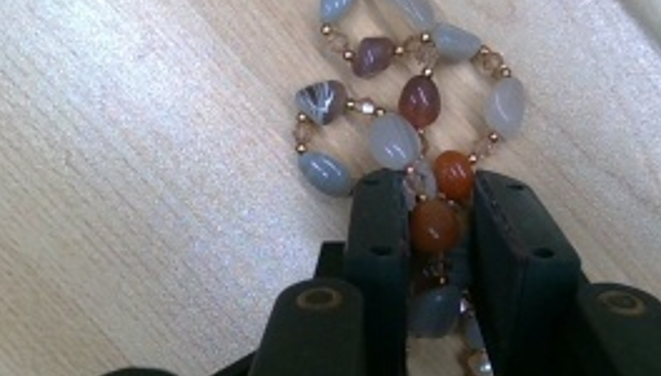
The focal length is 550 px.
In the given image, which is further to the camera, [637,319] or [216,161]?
[216,161]

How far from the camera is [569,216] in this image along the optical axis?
0.341 feet

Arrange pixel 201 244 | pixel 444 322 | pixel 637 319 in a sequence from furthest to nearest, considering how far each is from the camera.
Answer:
1. pixel 201 244
2. pixel 444 322
3. pixel 637 319

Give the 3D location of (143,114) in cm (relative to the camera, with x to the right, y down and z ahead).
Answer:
(-3.6, -1.4, 11.1)

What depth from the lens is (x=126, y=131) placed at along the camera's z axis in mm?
112

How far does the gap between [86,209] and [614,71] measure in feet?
0.353

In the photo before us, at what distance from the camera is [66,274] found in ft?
0.382

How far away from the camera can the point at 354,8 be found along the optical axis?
0.341ft

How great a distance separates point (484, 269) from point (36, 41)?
94 millimetres

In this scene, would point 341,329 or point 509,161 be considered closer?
point 341,329

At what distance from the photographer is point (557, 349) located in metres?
0.071

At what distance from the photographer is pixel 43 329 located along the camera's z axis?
0.118m

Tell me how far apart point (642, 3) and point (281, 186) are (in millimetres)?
78

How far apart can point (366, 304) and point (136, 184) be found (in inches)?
2.39

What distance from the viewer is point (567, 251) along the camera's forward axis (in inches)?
2.71

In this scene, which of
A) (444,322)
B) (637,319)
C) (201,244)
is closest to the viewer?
(637,319)

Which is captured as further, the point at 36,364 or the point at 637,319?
the point at 36,364

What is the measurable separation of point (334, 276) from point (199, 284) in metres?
0.044

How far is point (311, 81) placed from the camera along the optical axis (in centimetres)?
10.6

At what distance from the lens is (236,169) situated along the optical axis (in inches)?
4.33

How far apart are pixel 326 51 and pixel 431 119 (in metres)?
0.024

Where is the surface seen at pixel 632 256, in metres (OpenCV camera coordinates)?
(0.061, 0.014, 0.104)

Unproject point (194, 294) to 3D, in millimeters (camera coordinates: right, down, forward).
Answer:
(-27, 22, 114)
